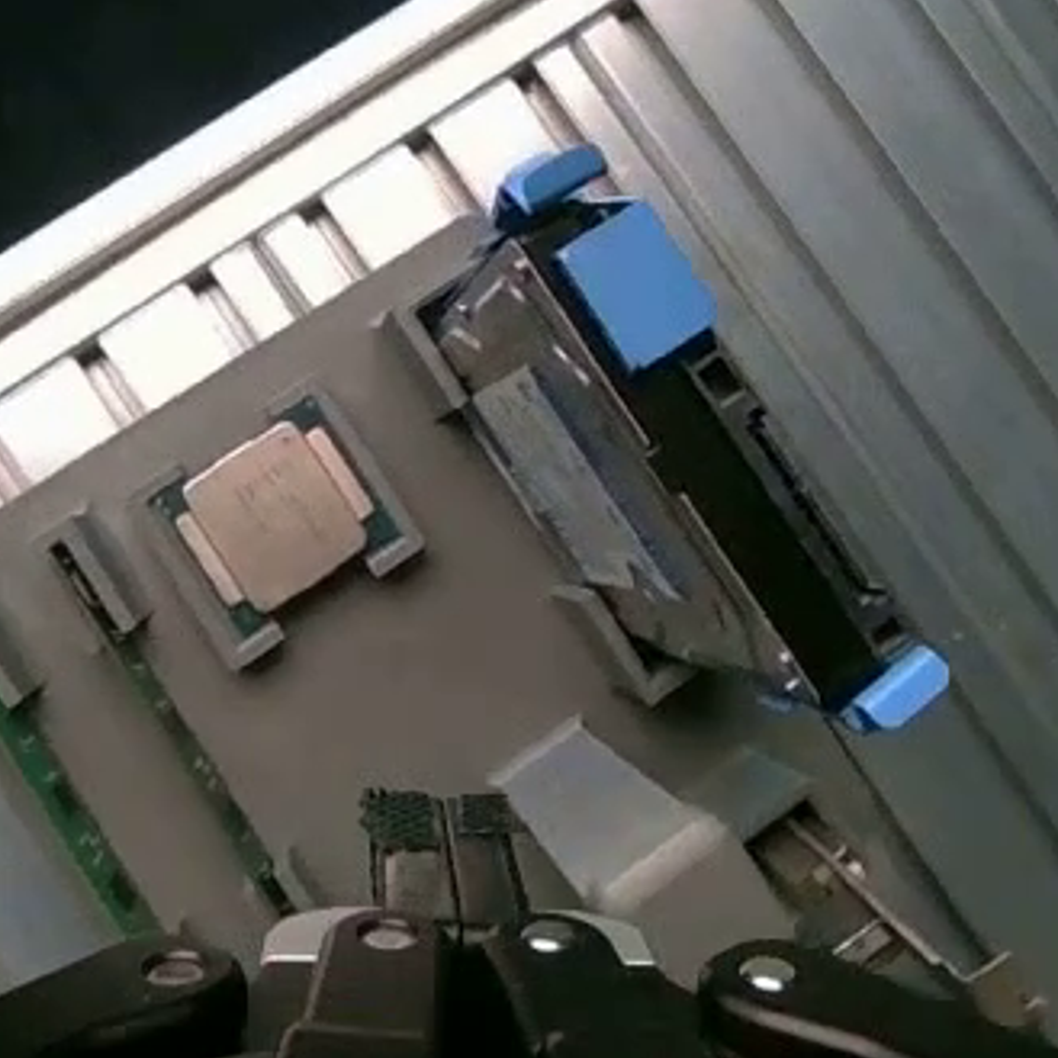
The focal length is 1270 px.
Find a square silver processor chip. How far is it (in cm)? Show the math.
Position in the image: (271, 509)
Edge pixels: (238, 451), (320, 578)
Size in pixels = √((320 − 238)² + (578 − 451)²) = 151 px
Physical size ≈ 4.2 cm
Depth = focal length × physical size ÷ size in pixels = 1270 × 4.2 ÷ 151 = 35.3 cm
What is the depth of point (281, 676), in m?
0.362
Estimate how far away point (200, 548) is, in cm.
35.3
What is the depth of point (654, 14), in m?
0.406
